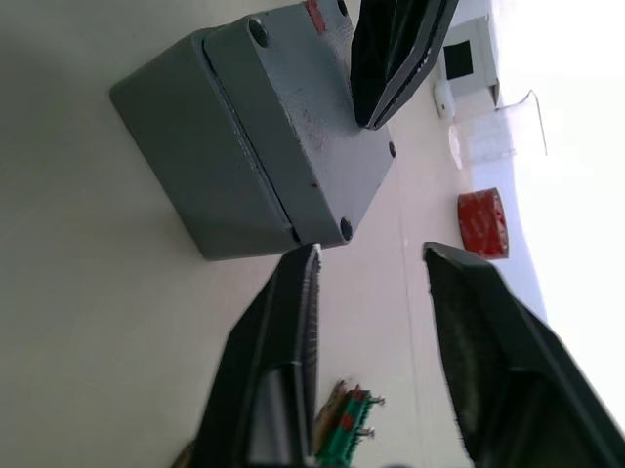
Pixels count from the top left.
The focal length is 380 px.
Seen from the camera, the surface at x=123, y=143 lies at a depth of 5 inches.
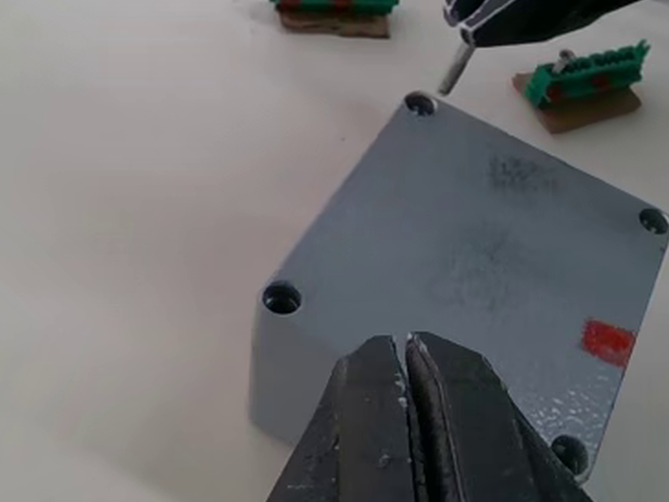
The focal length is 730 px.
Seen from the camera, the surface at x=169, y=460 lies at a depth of 6 inches.
